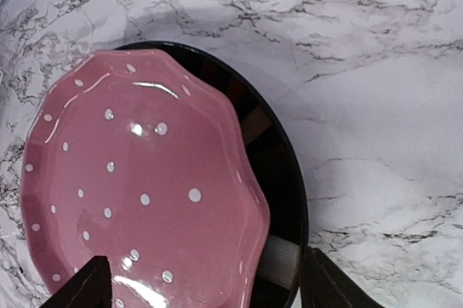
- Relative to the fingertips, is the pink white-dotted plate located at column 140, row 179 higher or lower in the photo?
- Higher.
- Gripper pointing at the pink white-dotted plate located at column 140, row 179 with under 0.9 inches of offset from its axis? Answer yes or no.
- No.
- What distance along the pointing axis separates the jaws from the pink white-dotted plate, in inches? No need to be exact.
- 3 inches.
